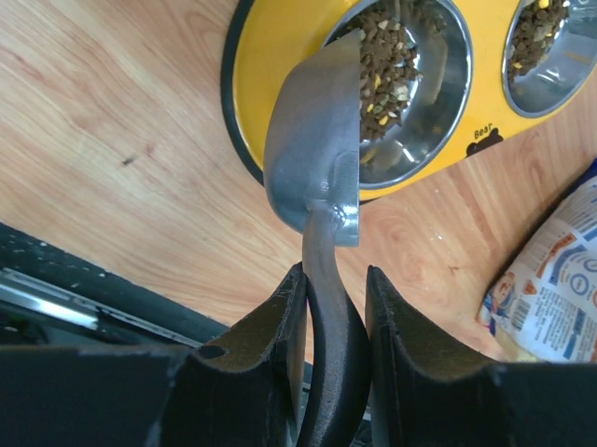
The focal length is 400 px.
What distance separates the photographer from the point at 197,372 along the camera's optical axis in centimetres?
4.0

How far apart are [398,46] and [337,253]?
0.196m

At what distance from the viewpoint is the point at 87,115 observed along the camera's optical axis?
0.805 ft

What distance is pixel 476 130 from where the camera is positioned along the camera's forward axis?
12.81 inches

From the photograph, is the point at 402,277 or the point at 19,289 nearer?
the point at 19,289

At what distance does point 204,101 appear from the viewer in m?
0.269

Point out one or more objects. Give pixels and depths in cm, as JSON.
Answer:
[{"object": "grey scoop", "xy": [317, 150], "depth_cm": 15.7}, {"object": "yellow feeder", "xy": [281, 42], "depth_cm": 24.0}]

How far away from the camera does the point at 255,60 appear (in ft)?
0.820

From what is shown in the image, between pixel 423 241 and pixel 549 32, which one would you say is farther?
pixel 423 241

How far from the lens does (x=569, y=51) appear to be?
0.351 meters

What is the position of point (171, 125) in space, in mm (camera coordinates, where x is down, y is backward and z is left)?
(-63, -268, 80)

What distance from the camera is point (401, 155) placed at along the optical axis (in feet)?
1.044

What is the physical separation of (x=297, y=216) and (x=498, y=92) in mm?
243

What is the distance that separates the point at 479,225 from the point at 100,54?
0.428 meters

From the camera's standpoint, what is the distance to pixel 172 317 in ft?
1.144

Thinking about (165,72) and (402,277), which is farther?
(402,277)

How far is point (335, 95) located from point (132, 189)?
0.174 meters

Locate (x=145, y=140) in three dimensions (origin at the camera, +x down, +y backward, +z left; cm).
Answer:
(-5.3, -26.6, 9.6)
